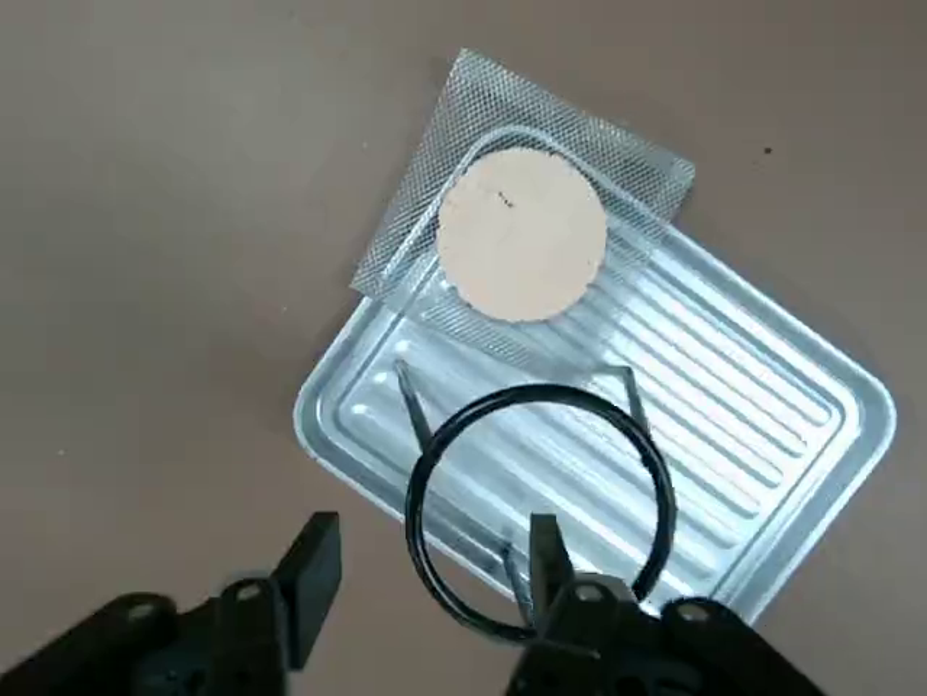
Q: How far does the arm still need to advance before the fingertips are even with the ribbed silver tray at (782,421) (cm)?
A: 13.9
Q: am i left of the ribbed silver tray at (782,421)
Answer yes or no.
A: Yes
